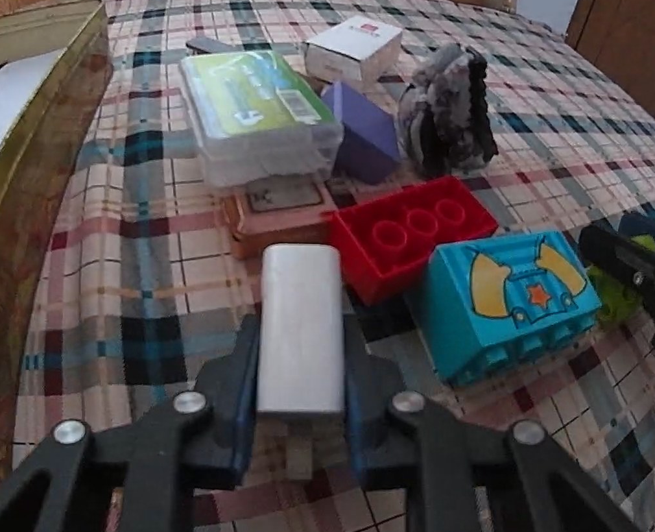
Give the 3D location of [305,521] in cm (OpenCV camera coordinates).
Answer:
(-0.5, 7.6, 10.0)

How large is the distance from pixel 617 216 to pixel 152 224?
0.276 meters

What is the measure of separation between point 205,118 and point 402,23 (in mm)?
314

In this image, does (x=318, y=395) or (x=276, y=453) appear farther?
(x=276, y=453)

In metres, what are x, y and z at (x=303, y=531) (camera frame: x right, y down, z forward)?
(-0.005, 0.078, 0.098)

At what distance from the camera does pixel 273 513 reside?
0.327 feet

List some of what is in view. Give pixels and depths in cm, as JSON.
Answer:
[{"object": "flat orange case", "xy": [277, 218], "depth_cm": 14.3}, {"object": "blue printed brick", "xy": [511, 296], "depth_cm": 12.1}, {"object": "purple block", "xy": [365, 134], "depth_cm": 16.6}, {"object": "red brick", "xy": [414, 231], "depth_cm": 14.4}, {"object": "white box", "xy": [355, 50], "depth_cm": 22.1}, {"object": "silver rounded block", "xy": [301, 296], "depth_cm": 10.2}]

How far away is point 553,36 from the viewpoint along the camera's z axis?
18.45 inches

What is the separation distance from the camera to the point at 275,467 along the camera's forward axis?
0.108 meters

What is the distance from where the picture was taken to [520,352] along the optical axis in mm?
118

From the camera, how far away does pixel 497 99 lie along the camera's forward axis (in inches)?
10.70

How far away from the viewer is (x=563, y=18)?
0.605 metres

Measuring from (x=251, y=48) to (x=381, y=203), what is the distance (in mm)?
191

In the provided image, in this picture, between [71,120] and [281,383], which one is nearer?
[281,383]

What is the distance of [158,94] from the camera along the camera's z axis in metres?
0.207

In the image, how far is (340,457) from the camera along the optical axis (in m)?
0.113

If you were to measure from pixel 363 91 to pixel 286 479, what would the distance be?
21.9 centimetres

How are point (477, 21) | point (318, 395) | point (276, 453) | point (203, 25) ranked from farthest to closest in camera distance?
1. point (477, 21)
2. point (203, 25)
3. point (276, 453)
4. point (318, 395)
